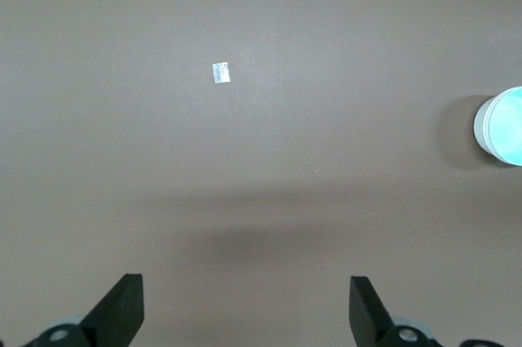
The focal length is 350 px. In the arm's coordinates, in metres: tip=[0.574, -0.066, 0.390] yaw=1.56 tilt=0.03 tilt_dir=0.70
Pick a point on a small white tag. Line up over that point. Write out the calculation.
Small white tag: pixel (219, 68)
Spot straight below the gripper: (258, 161)
Offset right in the image ≈ -0.057 m
Offset up in the image ≈ 0.148 m
Image right, in the arm's axes = (cos(yaw), sin(yaw)) = (cos(1.56), sin(1.56)) = (0.011, 1.000)
Image up, in the arm's axes = (-sin(yaw), cos(yaw)) = (-1.000, 0.011)
Move = offset right × image right + offset up × image up = -0.057 × (0.011, 1.000) + 0.148 × (-1.000, 0.011) = (-0.149, -0.055) m
Goal = tip + move = (0.574, -0.066) + (-0.149, -0.055) = (0.425, -0.121) m
Distance to move = √((-0.149)² + (-0.055)²) = 0.159 m
Lined up before the move (within 0.02 m)? 0.159 ≥ 0.02, so no
